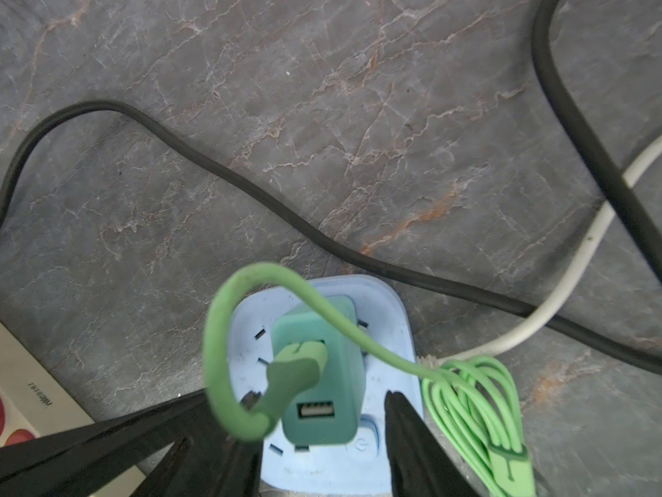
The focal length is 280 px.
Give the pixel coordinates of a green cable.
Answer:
(214,331)

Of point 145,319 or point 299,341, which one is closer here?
point 299,341

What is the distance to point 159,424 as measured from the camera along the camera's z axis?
0.343ft

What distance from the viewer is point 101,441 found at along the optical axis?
9.7cm

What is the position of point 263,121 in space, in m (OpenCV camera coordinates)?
(-0.044, -0.077, 0.179)

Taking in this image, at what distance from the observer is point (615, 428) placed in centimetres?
13.7

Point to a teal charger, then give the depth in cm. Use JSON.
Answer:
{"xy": [347, 378], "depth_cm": 8.9}

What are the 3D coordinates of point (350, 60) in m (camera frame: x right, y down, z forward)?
(0.011, -0.104, 0.166)

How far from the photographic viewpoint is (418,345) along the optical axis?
0.157 m

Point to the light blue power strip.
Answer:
[386,344]

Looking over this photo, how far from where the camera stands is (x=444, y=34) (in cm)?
15.4

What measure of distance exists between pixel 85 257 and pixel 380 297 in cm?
23.1

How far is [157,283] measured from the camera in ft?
0.647

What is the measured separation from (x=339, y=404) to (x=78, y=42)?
0.312 metres

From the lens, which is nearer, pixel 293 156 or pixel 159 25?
pixel 293 156

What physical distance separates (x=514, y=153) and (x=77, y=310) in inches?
12.48

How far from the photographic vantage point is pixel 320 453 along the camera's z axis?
13.8 cm

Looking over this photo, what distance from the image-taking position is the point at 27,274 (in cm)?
22.7

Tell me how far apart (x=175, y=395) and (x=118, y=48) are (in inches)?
9.62
